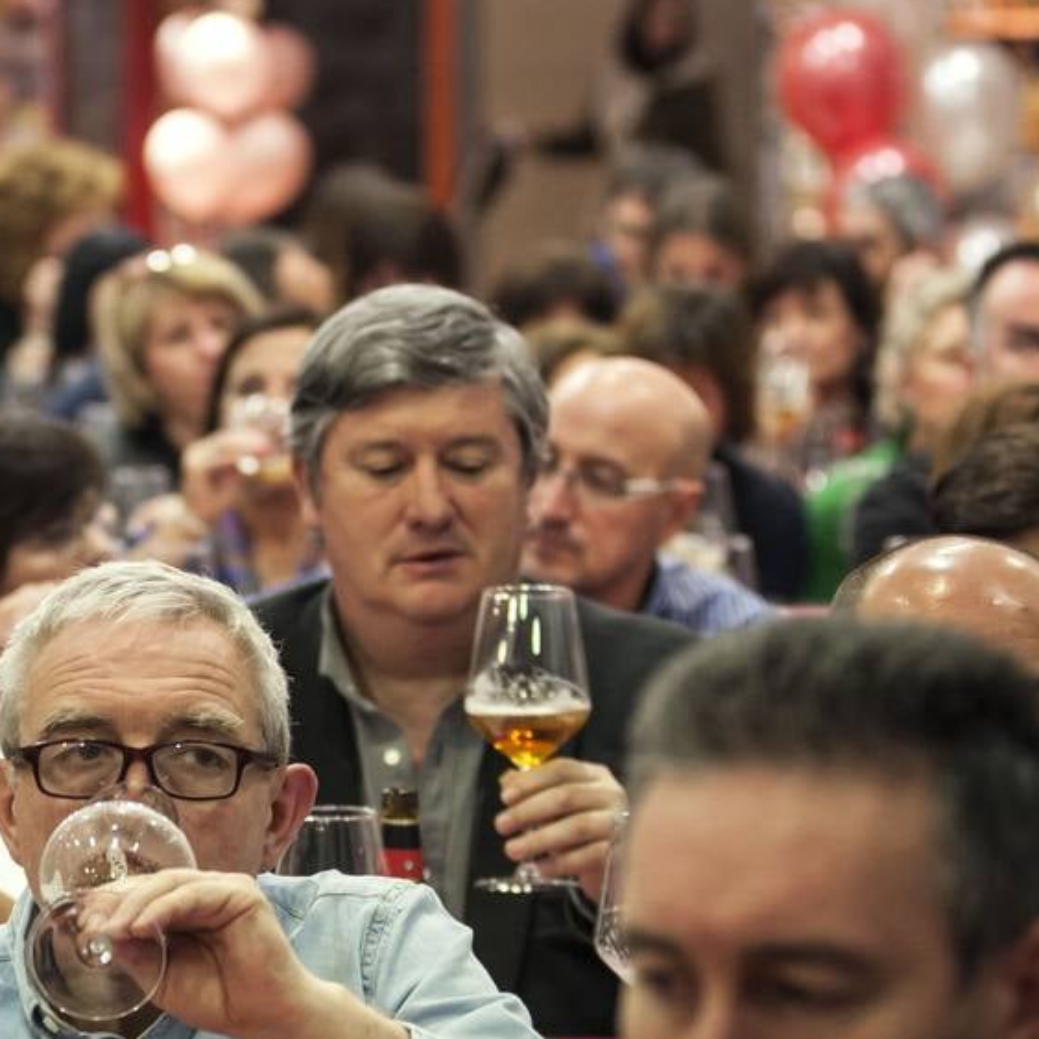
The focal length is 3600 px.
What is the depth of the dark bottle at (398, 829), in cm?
424.6
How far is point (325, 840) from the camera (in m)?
3.936
